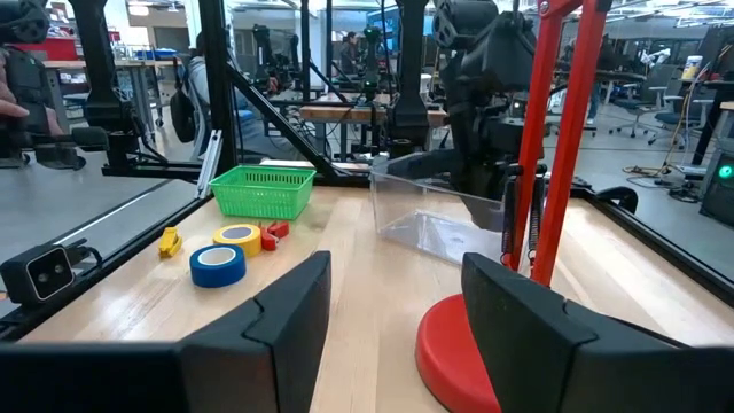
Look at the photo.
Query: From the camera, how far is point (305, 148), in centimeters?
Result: 75.0 centimeters or so.
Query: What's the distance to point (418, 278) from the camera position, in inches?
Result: Roughly 17.4 inches.
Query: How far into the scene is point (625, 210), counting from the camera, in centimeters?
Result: Its depth is about 62.9 centimeters.
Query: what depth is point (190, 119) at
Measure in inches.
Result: It's 106.9 inches away.
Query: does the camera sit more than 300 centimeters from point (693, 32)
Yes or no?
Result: Yes
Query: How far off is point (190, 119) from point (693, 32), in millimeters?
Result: About 4883 millimeters.
